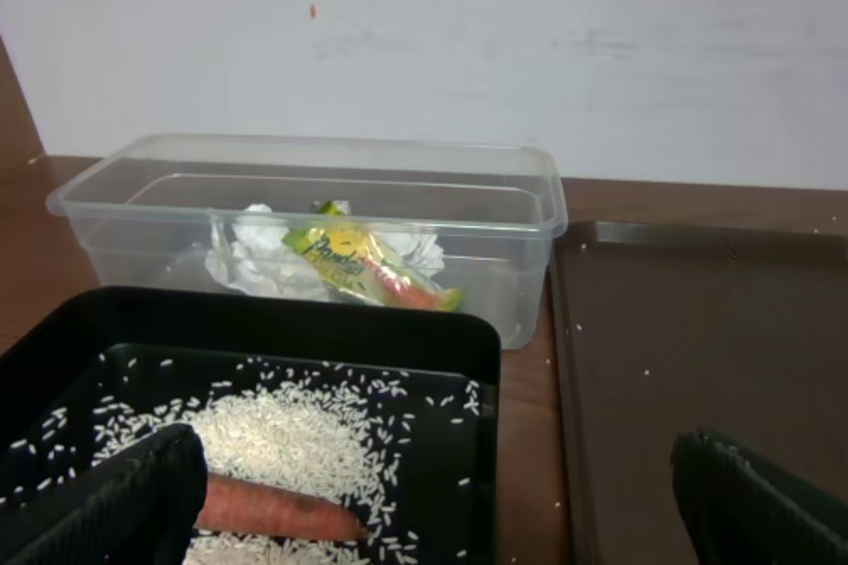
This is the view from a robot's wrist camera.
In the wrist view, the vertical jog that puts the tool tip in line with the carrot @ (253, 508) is 137 millimetres down.
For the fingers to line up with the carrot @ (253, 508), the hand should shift 84 millimetres left.
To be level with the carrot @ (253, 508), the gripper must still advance 102 millimetres.
